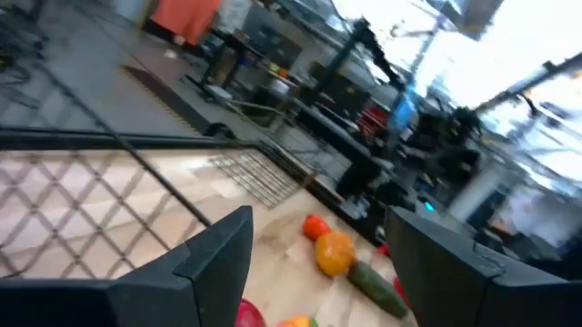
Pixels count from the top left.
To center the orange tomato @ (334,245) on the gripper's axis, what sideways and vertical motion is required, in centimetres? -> right 5.5 centimetres; down 23.0 centimetres
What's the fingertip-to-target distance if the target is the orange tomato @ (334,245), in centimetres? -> roughly 39.1 centimetres
